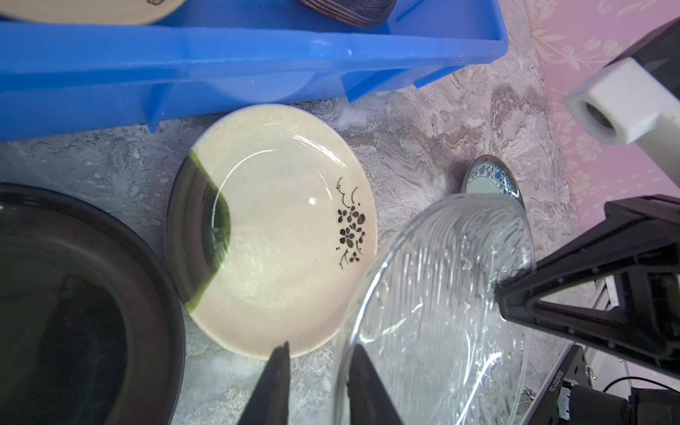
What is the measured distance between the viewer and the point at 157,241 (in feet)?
0.535

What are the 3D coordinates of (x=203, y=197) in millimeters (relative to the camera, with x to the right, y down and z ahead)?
(-80, -9, 171)

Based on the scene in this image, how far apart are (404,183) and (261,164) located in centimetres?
15.1

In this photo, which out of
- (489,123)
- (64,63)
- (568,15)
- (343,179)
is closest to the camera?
(64,63)

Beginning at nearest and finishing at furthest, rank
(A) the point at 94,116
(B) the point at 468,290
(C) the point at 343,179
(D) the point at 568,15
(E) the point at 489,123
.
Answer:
(A) the point at 94,116, (B) the point at 468,290, (C) the point at 343,179, (E) the point at 489,123, (D) the point at 568,15

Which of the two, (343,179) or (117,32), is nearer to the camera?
(117,32)

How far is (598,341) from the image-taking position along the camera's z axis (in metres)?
0.167

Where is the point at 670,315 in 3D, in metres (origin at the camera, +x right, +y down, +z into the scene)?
(0.149, 0.043, 0.151)

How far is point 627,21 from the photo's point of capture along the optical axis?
522mm

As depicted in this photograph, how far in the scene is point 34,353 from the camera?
4.95 inches

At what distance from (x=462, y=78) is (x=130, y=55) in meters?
0.399

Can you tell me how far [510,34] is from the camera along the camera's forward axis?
50.2 centimetres

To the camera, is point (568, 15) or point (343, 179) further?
point (568, 15)

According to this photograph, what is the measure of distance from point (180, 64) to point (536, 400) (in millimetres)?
513

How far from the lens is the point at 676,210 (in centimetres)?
16.1

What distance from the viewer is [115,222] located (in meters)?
0.135

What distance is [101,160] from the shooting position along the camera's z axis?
0.488ft

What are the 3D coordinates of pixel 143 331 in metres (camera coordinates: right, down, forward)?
(-0.097, 0.055, 0.147)

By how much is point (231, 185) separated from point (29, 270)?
0.326ft

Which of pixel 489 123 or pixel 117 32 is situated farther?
pixel 489 123

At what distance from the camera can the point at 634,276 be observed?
0.157 metres

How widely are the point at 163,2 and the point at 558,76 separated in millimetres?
711

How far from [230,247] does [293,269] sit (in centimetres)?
4.7
